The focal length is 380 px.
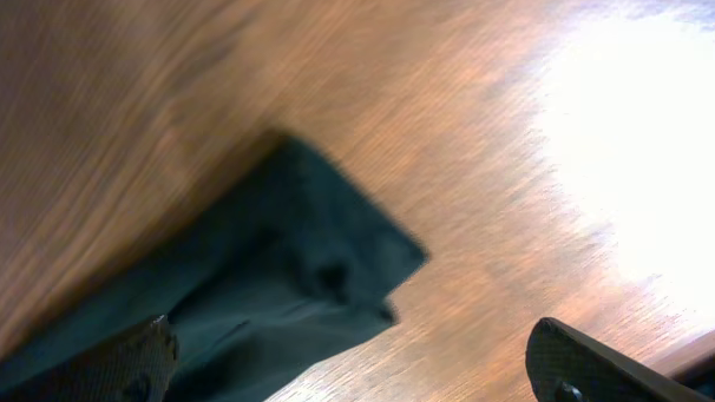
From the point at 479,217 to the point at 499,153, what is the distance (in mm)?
35

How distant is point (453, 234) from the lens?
20.5 centimetres

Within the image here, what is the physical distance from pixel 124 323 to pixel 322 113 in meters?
0.182

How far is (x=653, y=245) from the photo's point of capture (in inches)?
7.96

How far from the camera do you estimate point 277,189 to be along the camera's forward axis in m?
0.200

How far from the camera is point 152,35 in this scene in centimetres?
17.3

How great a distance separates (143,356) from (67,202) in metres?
0.176

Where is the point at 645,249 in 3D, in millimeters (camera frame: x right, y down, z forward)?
(152, 26, 203)

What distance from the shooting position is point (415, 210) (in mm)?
201

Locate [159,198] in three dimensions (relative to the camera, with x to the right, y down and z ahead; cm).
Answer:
(-10.8, -0.1, 20.6)

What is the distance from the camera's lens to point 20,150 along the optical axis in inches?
7.82

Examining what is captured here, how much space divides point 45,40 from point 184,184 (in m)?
0.091

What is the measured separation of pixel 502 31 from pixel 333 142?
0.296 ft

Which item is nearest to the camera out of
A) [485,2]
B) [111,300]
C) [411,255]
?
[485,2]

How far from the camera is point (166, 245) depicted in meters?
0.217

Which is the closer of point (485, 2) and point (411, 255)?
point (485, 2)

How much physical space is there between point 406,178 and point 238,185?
0.287 ft

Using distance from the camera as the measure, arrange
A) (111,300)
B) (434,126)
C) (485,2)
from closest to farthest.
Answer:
(485,2)
(434,126)
(111,300)

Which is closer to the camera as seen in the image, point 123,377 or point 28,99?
point 123,377

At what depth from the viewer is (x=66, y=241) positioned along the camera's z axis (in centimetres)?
22.0

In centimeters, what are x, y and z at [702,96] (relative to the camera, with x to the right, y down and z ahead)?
(15.4, -4.7, 17.2)

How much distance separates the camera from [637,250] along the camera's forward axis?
0.204 m

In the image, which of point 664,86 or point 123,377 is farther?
point 664,86
